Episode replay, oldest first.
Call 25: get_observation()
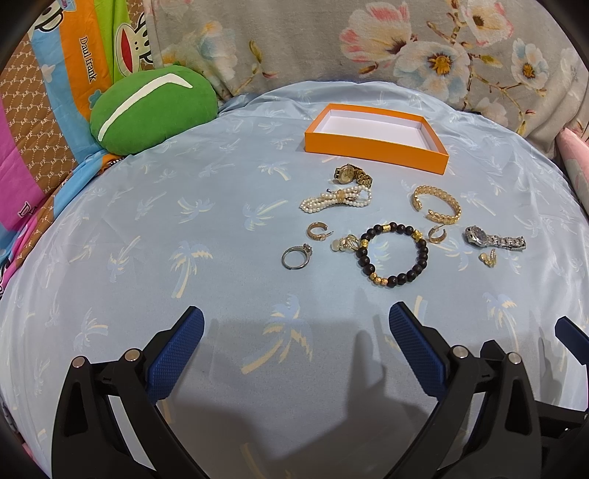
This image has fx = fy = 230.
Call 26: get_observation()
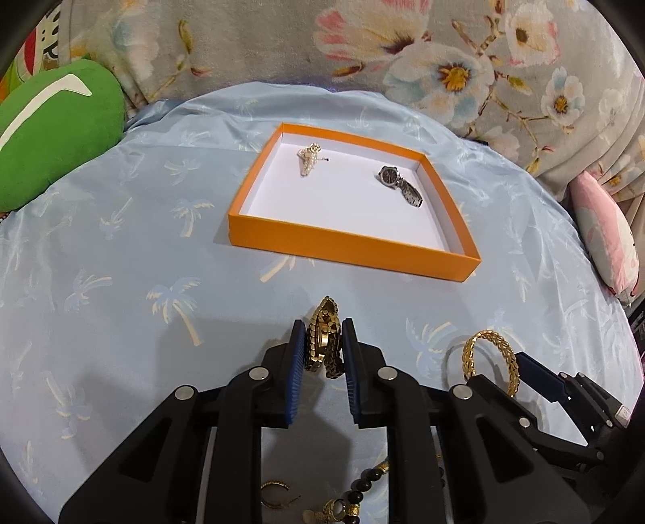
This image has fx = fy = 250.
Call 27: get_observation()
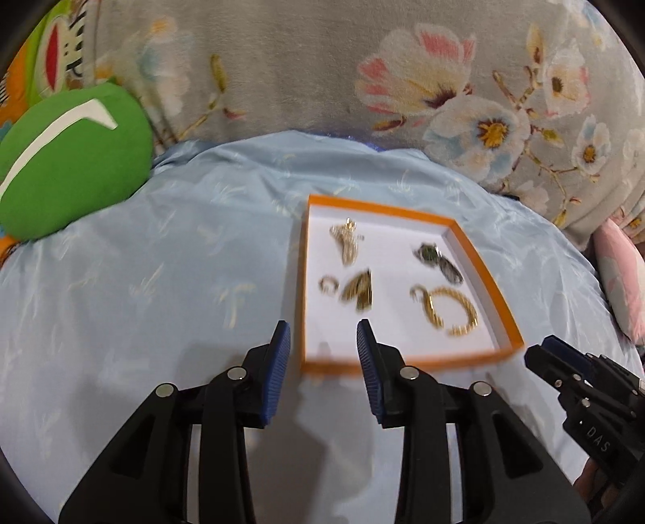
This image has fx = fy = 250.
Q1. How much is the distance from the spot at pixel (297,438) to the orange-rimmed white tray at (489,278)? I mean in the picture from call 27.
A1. 249 mm

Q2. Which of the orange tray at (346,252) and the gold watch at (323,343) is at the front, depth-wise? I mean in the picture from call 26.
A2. the gold watch

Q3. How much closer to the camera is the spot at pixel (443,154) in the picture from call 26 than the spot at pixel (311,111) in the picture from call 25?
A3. 100 mm

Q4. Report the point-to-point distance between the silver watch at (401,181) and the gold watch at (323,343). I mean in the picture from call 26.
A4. 236 mm

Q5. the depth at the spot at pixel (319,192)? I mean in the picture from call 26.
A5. 252 mm

